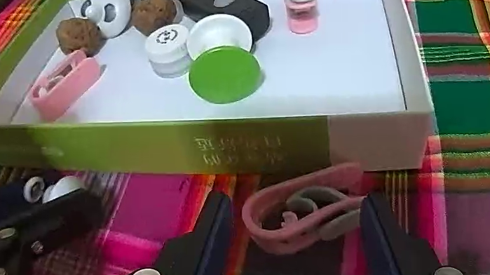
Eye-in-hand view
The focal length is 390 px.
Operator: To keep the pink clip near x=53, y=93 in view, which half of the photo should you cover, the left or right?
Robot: right
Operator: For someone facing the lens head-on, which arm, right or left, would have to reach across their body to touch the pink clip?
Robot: left
